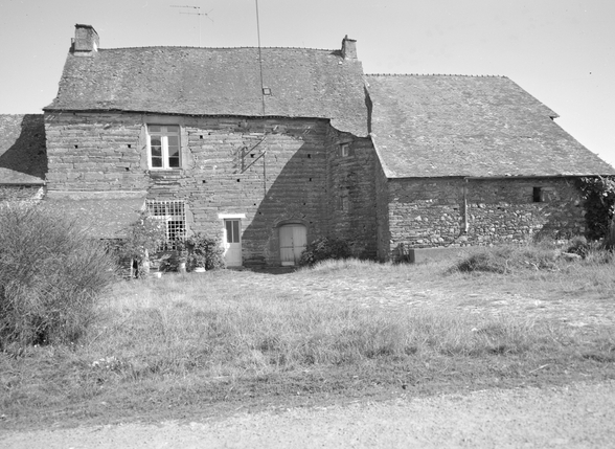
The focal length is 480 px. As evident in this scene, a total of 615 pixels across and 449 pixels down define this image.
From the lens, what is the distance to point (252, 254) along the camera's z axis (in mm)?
20055

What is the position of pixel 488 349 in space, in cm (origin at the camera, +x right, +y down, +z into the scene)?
(226, 155, 599)

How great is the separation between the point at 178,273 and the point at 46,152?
24.1 feet

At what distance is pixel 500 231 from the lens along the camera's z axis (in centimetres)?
1773

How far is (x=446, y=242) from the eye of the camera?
17446 mm

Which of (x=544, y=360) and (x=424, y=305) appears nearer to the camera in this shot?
(x=544, y=360)

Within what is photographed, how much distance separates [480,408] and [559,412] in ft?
2.08

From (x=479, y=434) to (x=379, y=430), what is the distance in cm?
79

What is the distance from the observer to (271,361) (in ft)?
19.6

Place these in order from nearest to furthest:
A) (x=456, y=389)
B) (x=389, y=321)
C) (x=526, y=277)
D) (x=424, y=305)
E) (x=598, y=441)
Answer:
(x=598, y=441) < (x=456, y=389) < (x=389, y=321) < (x=424, y=305) < (x=526, y=277)

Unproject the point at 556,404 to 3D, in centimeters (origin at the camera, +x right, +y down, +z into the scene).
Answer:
(224, 162, 434)

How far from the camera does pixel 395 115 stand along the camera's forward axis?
66.0 feet

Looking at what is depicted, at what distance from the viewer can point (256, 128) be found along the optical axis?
20190 millimetres

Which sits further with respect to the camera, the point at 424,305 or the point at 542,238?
the point at 542,238

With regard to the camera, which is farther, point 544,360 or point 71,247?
point 71,247

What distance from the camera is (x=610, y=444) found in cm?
358

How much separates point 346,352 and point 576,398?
2.48m

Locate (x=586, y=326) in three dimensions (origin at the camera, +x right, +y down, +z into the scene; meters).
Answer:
(3.98, 1.45, 6.92)

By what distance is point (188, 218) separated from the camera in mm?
19631

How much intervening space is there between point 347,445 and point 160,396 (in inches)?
86.0

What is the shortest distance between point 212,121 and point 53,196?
687 centimetres

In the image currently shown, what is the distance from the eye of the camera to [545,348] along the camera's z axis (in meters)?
5.90

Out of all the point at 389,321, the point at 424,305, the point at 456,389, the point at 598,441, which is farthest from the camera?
the point at 424,305
